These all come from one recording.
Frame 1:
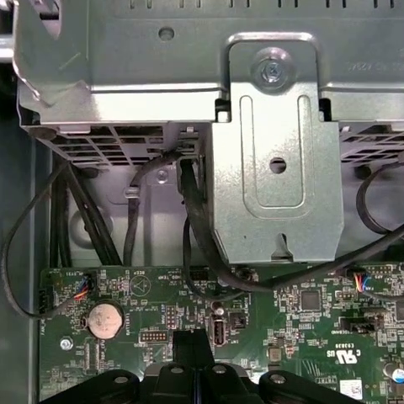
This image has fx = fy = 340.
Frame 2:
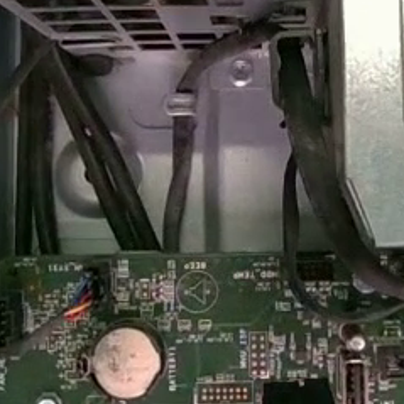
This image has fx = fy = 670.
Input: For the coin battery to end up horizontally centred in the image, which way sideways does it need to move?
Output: right
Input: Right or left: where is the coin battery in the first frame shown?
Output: left
